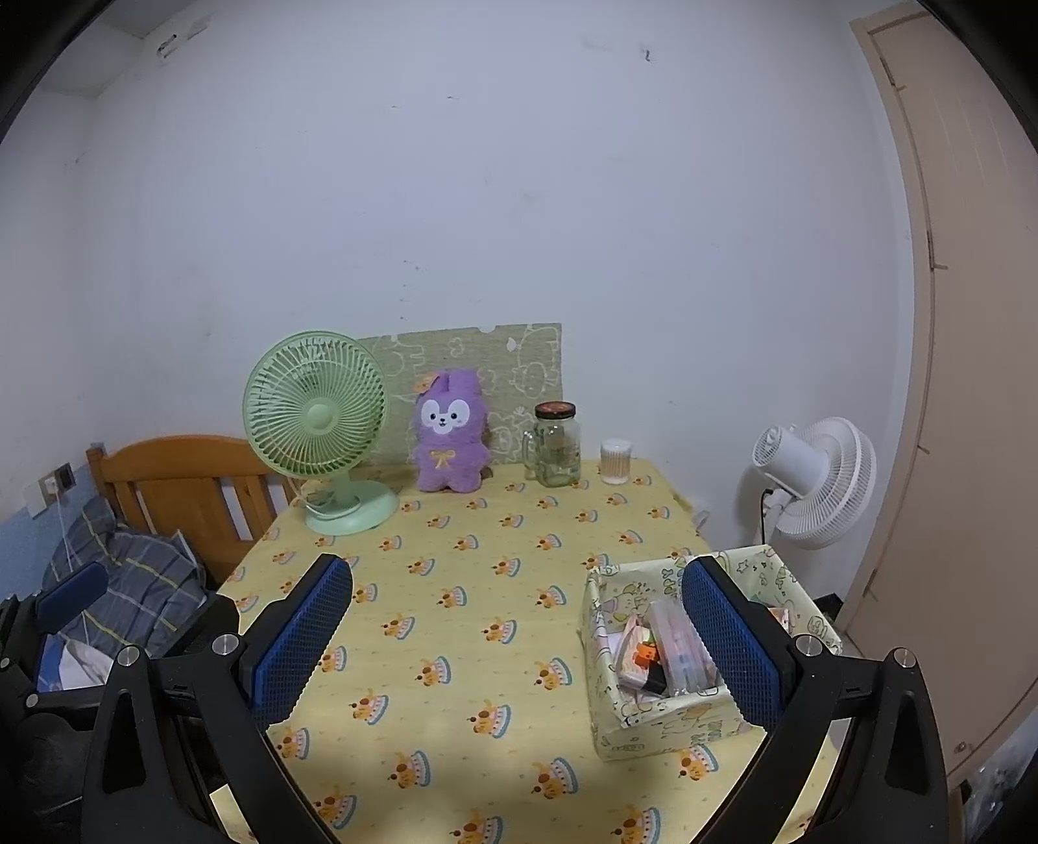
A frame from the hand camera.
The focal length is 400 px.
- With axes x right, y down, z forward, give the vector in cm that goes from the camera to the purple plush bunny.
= [-11.1, 1.8, 69.6]
